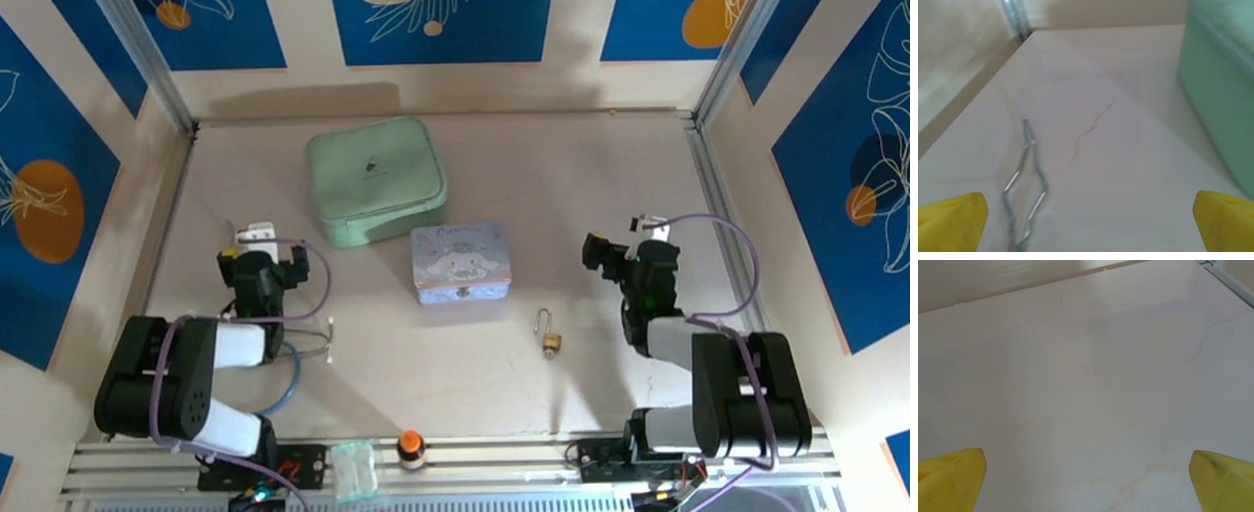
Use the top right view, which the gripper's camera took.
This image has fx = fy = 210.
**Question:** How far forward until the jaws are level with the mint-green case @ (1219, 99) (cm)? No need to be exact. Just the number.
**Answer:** 9

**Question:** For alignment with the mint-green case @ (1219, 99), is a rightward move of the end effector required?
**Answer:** Yes.

